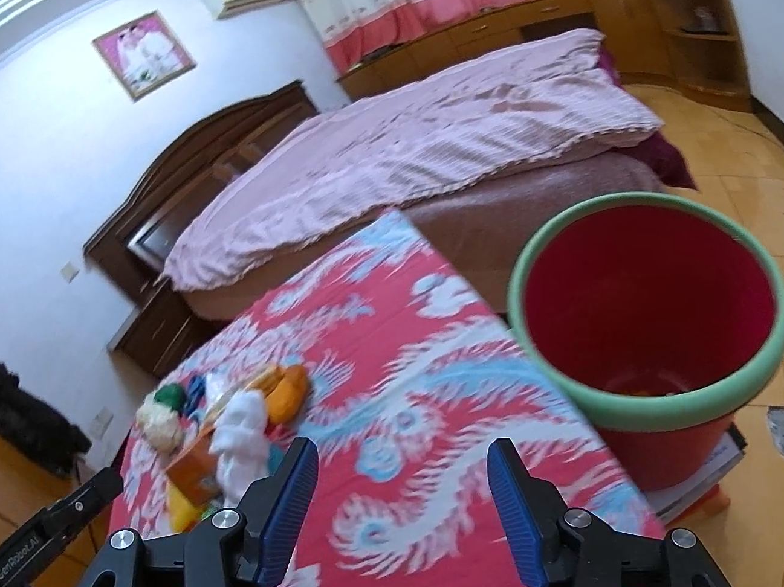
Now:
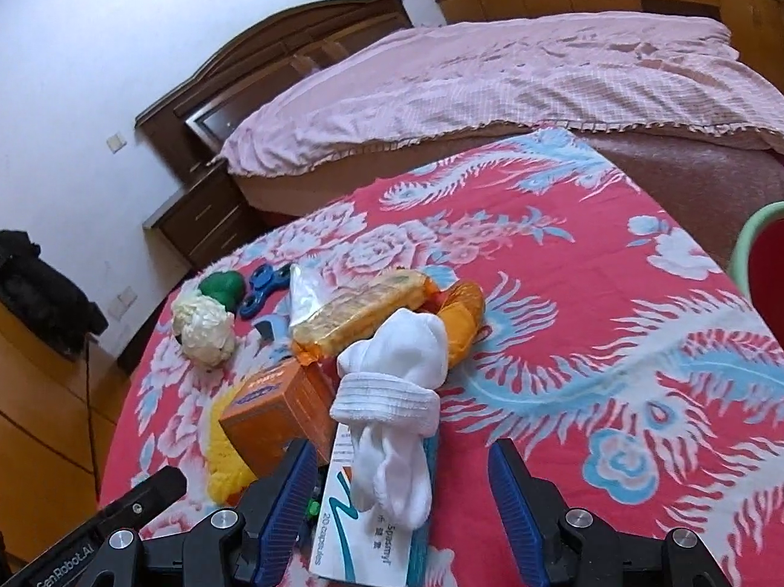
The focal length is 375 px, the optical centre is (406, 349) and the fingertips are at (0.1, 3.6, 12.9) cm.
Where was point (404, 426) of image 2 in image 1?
[239, 451]
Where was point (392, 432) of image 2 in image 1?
[234, 457]
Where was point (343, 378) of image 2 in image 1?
[213, 434]
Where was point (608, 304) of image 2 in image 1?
[384, 354]
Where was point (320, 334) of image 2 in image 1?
[215, 414]
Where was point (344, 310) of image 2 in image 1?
[228, 398]
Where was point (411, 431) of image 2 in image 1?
[245, 454]
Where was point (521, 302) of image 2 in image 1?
[335, 367]
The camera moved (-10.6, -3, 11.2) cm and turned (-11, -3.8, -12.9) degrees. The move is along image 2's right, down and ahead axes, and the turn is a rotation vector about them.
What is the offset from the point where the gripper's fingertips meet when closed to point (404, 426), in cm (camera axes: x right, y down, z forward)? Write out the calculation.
Same point in image 1: (239, 451)
Lens distortion: too large to triangulate
Estimated depth ≈ 13.5 cm
Right of the camera = (x - centre x) × depth / focal length = (404 - 406) × 13.5 / 375 = -0.1 cm
Down from the camera = (y - centre y) × depth / focal length = (426 - 349) × 13.5 / 375 = 2.8 cm
From the fingertips = (right, down, depth) - fingertips = (-0.1, 2.8, 13.5) - (0.1, 3.6, 12.9) = (-0.2, -0.8, 0.6) cm
Would closing now pinch that exact spot? maybe
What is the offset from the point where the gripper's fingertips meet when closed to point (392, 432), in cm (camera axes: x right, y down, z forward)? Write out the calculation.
Same point in image 1: (234, 457)
Lens distortion: too large to triangulate
Estimated depth ≈ 13.4 cm
Right of the camera = (x - centre x) × depth / focal length = (392 - 406) × 13.4 / 375 = -0.5 cm
Down from the camera = (y - centre y) × depth / focal length = (432 - 349) × 13.4 / 375 = 3.0 cm
From the fingertips = (right, down, depth) - fingertips = (-0.5, 3.0, 13.4) - (0.1, 3.6, 12.9) = (-0.6, -0.6, 0.5) cm
Would closing now pinch that exact spot? maybe
